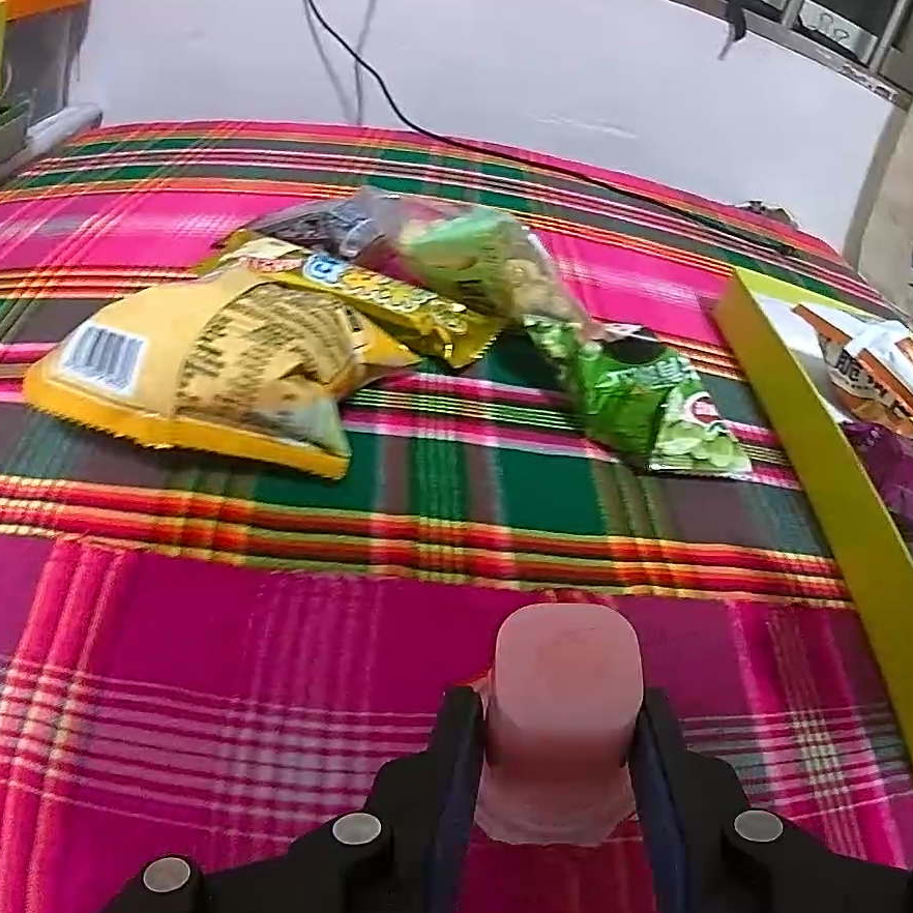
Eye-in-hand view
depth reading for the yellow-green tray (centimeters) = 22
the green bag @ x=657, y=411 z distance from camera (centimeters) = 21
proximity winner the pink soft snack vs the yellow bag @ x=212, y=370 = pink soft snack
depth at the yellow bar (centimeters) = 23
